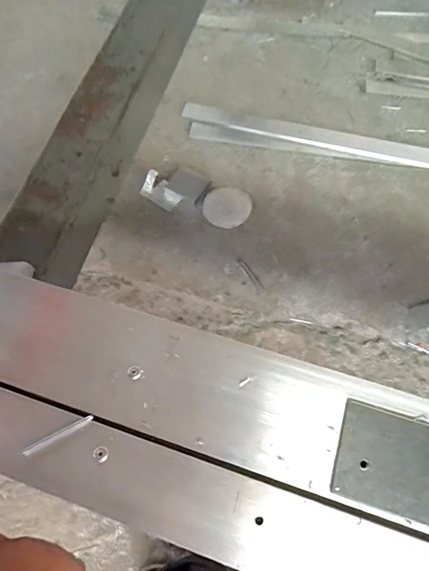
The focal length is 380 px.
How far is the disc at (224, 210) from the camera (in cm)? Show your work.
Edge pixels: (201, 207), (252, 207)
Physical span: about 12.5 cm
Span in the image = 252 - 201 = 51 px
Distance = focal length * physical span / span in the image = 380 * 12.5 / 51 = 93.1 cm
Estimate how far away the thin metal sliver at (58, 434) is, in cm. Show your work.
Edge pixels: (22, 454), (93, 417)
Physical span: about 5.6 cm
Span in the image = sqrt((93 - 22)^2 + (454 - 417)^2) = 80 px
Distance = focal length * physical span / span in the image = 380 * 5.6 / 80 = 26.6 cm
